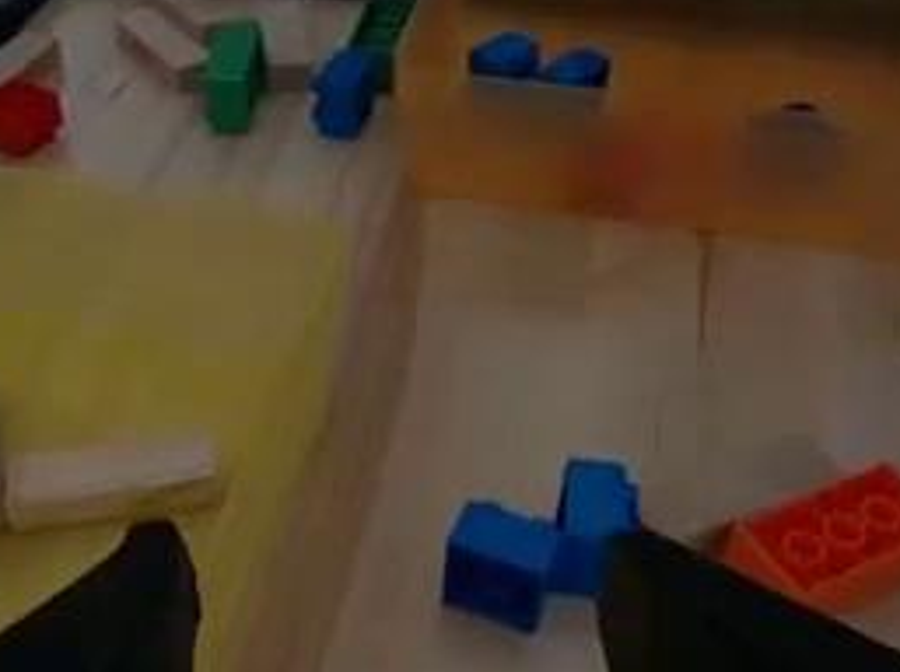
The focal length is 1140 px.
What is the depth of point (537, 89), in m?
0.487
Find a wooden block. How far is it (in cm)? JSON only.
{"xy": [152, 474], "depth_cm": 39.3}
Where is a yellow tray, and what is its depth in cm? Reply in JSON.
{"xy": [145, 306], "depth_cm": 46.5}
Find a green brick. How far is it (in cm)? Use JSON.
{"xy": [239, 36], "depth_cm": 59.0}
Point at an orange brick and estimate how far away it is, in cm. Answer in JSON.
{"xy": [845, 544], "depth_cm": 35.5}
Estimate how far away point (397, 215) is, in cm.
52.6
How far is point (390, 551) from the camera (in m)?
0.387
